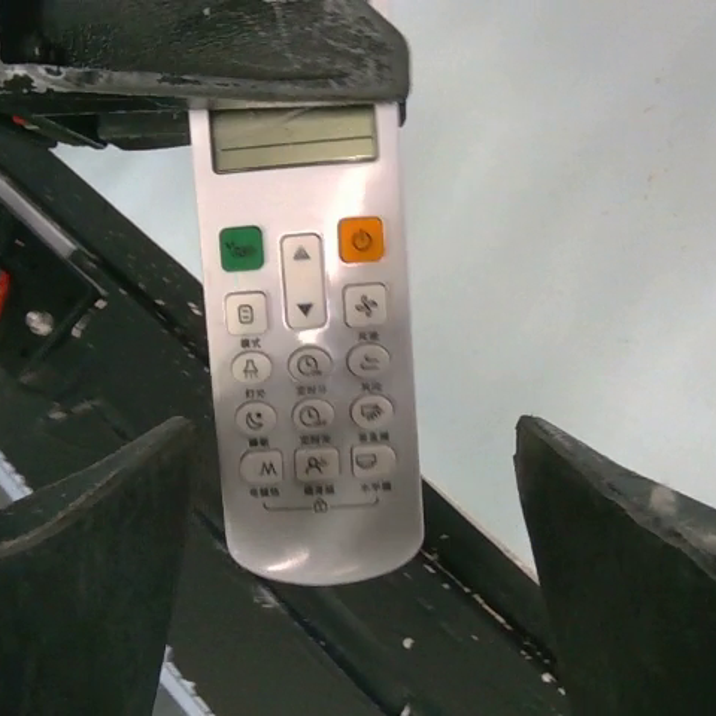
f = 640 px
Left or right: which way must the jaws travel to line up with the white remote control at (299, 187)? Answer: Left
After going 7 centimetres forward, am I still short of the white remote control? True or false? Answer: False
